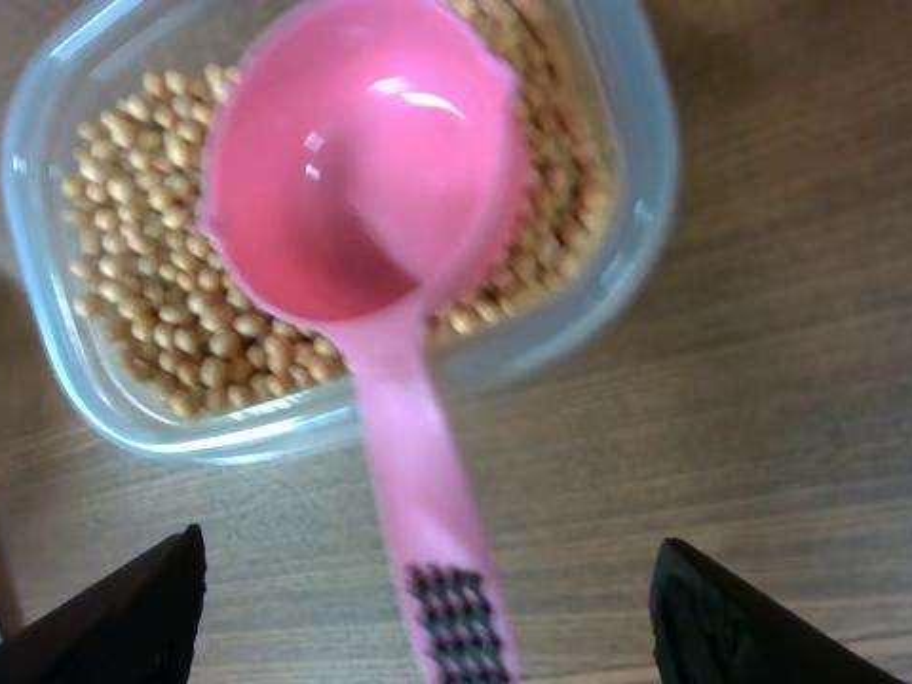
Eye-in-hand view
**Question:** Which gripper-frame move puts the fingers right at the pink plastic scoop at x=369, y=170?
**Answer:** left by 1.6 cm / up by 4.5 cm / forward by 9.4 cm

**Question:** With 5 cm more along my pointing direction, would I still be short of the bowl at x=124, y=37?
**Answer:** yes

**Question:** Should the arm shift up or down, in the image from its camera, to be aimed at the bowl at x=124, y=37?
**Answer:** up

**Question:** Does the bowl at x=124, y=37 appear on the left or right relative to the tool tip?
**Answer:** left

